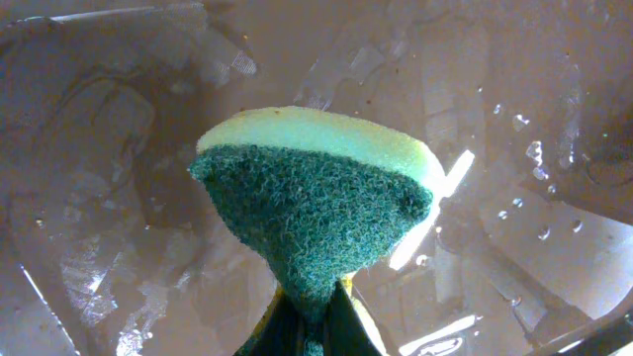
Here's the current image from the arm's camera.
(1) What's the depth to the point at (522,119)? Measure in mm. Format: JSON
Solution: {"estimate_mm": 169}
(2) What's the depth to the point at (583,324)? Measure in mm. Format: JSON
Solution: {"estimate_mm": 258}
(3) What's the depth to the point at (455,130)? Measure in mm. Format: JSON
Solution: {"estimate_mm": 157}
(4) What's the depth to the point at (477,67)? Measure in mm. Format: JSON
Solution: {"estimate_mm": 150}
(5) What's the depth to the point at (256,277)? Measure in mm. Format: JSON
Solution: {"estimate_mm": 146}
